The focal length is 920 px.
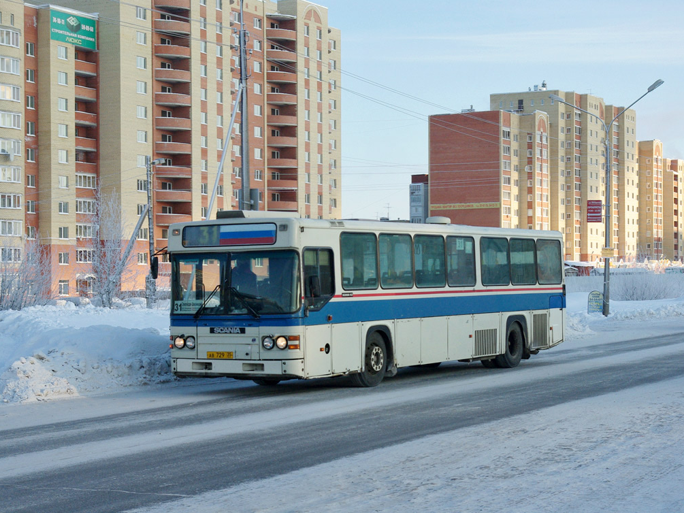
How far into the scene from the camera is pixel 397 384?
1638 centimetres

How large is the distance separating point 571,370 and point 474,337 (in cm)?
202

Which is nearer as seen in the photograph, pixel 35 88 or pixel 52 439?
pixel 52 439

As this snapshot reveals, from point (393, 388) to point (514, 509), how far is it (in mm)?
8684

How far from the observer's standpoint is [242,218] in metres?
14.9

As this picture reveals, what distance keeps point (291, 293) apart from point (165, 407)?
2.54m

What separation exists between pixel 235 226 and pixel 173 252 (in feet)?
4.12

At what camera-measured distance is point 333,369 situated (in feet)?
48.5

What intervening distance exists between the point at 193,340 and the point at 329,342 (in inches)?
86.4

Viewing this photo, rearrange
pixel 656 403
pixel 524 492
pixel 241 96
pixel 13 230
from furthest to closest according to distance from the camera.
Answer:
pixel 13 230, pixel 241 96, pixel 656 403, pixel 524 492

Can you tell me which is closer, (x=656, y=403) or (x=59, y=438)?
(x=59, y=438)

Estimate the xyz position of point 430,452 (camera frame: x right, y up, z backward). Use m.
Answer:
(0.91, -2.02, -9.55)

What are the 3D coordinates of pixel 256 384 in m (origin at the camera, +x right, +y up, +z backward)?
(-1.54, -2.31, -16.75)

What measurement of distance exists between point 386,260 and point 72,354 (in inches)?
223

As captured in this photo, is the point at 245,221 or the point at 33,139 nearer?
the point at 245,221

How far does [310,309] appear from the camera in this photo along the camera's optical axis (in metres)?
14.4

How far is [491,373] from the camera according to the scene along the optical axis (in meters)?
18.6

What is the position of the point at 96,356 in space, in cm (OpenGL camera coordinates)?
(-432, -175, -1624)

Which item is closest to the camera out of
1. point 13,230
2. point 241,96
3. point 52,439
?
point 52,439

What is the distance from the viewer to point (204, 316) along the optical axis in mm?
14769

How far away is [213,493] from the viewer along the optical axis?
776cm

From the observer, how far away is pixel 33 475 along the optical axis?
863 cm

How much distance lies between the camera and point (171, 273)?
1548 cm
